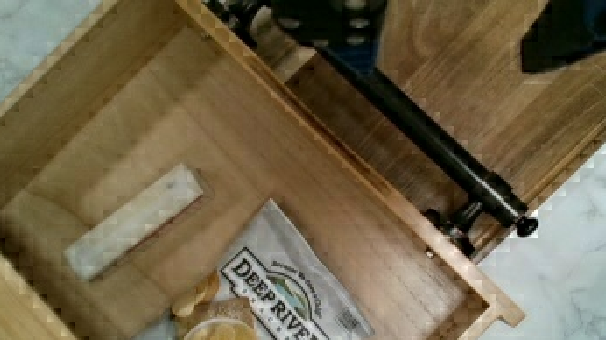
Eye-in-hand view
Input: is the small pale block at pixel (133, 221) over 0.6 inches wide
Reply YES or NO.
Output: YES
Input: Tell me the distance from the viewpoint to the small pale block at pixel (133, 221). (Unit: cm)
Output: about 42.1 centimetres
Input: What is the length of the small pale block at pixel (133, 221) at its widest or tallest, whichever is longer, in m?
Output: about 0.119 metres
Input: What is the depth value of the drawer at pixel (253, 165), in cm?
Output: about 45.4 centimetres
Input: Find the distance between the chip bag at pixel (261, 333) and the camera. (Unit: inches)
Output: about 15.9 inches
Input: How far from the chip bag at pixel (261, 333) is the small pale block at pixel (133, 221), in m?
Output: about 0.133 metres
